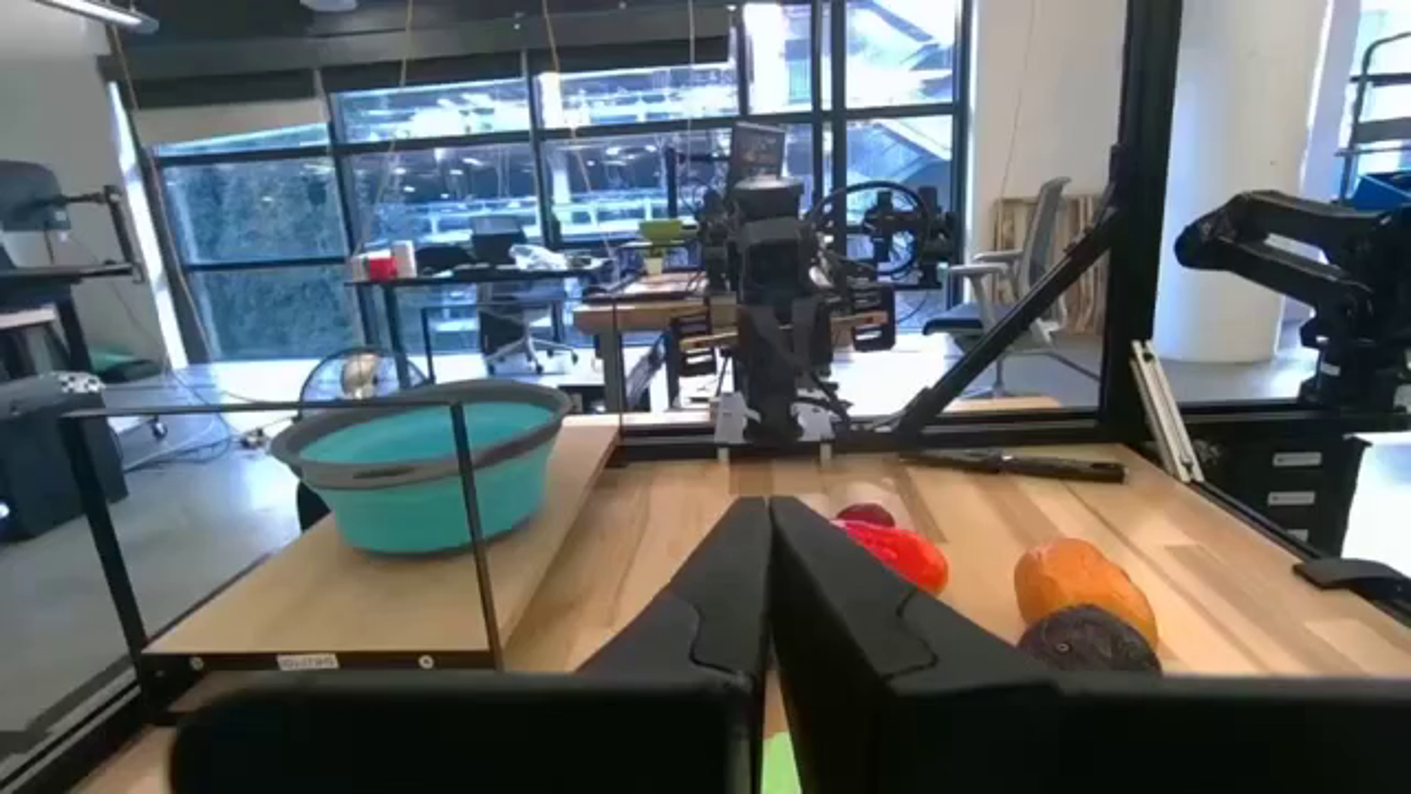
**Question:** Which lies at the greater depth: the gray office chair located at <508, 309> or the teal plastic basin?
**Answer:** gray office chair

